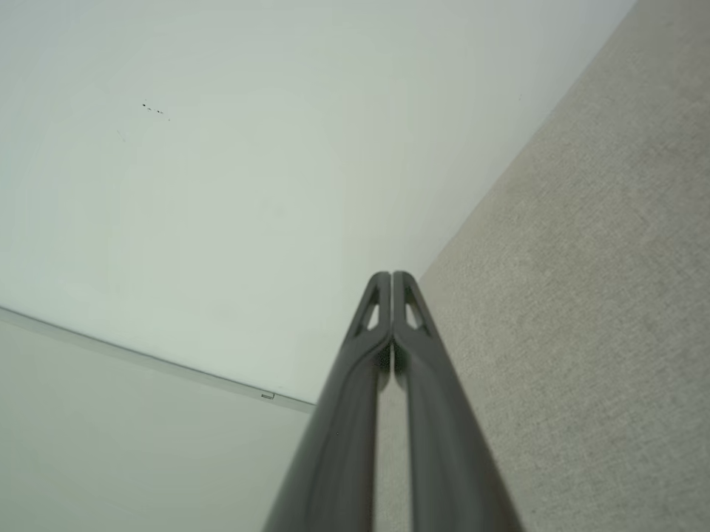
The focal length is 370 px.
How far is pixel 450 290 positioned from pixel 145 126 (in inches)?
18.42

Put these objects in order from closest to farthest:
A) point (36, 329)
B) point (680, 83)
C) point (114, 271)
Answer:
1. point (680, 83)
2. point (114, 271)
3. point (36, 329)

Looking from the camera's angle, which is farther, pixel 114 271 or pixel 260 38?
pixel 114 271

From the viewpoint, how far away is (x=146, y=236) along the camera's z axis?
633 millimetres

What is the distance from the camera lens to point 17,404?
2.323 ft

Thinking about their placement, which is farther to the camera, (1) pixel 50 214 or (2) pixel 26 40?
(1) pixel 50 214

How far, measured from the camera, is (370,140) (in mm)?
512

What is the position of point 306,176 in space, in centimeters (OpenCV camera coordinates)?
(-7.4, -13.7, 55.9)

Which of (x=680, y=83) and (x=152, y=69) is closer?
(x=680, y=83)

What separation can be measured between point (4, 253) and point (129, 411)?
0.37m

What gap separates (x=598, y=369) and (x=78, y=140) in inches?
26.12

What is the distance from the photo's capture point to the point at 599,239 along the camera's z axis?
8.57 inches

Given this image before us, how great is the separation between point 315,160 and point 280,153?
0.165 feet

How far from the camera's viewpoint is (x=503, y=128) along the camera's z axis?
1.594ft

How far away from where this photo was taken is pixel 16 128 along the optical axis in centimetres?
51.7

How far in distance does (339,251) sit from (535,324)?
0.45 metres

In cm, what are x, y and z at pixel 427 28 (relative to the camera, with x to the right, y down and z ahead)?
(8.5, -28.3, 41.4)

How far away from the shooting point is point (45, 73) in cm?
46.7

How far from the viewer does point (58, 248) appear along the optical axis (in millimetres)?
649

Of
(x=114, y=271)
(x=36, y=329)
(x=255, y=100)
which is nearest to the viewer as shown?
(x=255, y=100)

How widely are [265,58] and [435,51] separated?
0.693 ft

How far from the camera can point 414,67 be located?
444mm

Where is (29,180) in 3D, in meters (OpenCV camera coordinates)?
(-0.492, -0.130, 0.567)
